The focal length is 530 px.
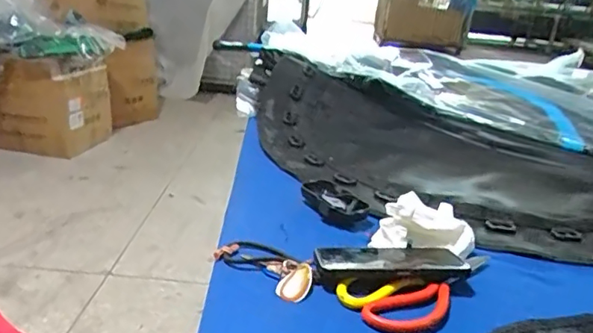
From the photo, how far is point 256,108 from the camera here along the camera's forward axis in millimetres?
1098

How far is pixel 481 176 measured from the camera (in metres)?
0.98

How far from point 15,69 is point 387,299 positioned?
2412 millimetres

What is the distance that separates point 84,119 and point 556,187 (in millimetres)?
2347

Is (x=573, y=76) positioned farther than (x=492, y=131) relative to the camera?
Yes

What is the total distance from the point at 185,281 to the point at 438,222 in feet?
4.18

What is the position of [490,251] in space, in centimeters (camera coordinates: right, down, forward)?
(24.5, 10.7, 67.3)

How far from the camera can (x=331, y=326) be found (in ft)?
1.71

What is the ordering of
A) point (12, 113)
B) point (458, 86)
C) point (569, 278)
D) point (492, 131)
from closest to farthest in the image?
1. point (569, 278)
2. point (492, 131)
3. point (458, 86)
4. point (12, 113)

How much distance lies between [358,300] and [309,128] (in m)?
0.54

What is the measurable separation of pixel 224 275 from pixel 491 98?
94.3 cm

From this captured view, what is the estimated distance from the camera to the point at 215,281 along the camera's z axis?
580 millimetres

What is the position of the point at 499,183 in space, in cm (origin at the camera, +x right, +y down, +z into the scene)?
(36.6, 3.0, 96.2)

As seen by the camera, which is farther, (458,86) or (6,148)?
(6,148)

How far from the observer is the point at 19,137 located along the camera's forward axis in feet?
8.42

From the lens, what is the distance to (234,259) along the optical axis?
0.60 meters

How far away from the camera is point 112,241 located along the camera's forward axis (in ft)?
7.11

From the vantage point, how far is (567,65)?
150.0cm

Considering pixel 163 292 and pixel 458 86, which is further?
pixel 163 292

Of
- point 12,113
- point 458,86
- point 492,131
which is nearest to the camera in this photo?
point 492,131

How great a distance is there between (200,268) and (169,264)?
0.12 m

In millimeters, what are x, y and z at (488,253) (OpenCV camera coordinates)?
(240, 109, 665)

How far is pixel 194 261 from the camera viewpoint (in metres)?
1.85
